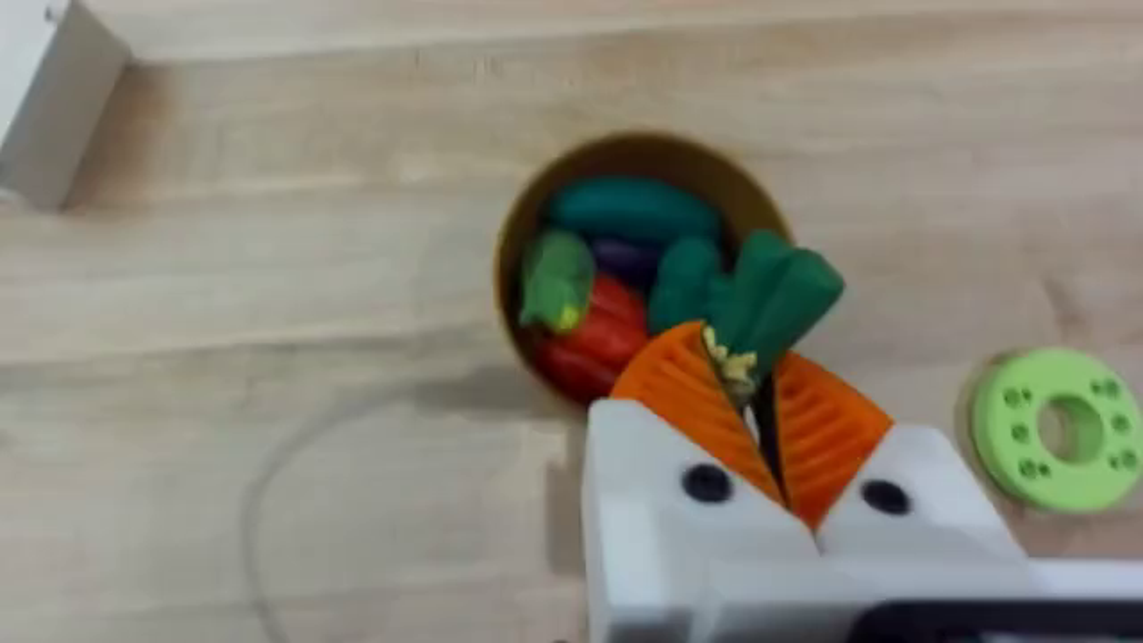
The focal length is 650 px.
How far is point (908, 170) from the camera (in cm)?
41.2
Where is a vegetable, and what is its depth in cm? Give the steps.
Pixel: (633, 208)
Endpoints: (550, 202), (718, 216)
Apparent span = sqrt((718 - 550)**2 + (216 - 202)**2) = 169 px
Real span ~ 8.5 cm
Distance from the camera = focal length * real span / apparent span = 650 * 8.5 / 169 = 32.7 cm
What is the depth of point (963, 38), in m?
0.432
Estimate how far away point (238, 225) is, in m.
0.396
